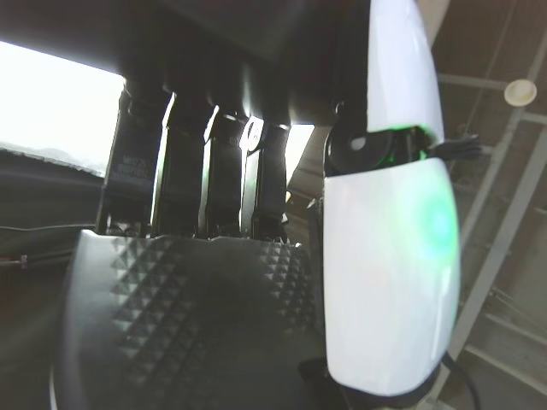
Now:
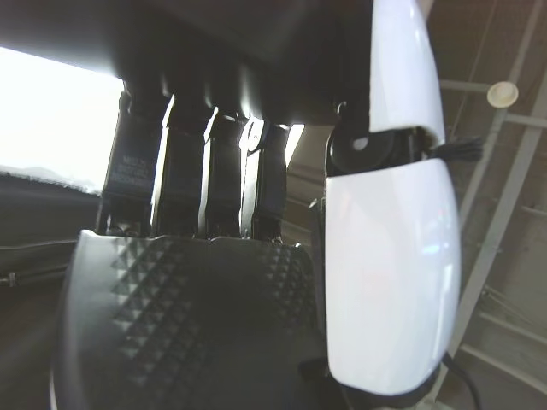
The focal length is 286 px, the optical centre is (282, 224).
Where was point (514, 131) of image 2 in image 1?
[530, 131]
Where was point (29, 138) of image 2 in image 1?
[44, 119]
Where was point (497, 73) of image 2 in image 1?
[516, 69]
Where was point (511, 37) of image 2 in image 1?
[531, 33]
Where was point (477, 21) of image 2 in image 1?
[496, 16]
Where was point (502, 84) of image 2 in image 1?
[520, 82]
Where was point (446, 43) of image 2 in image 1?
[463, 39]
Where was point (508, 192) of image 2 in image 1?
[520, 193]
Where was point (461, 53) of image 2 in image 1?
[479, 49]
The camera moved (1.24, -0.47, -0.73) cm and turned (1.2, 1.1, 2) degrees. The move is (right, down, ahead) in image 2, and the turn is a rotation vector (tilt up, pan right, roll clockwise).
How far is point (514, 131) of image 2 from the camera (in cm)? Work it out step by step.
Same point in image 1: (530, 131)
Lens distortion: too large to triangulate
Estimated depth ≈ 181.9 cm
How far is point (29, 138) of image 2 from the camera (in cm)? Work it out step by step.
Same point in image 1: (44, 119)
Lens distortion: too large to triangulate
Estimated depth ≈ 32.8 cm
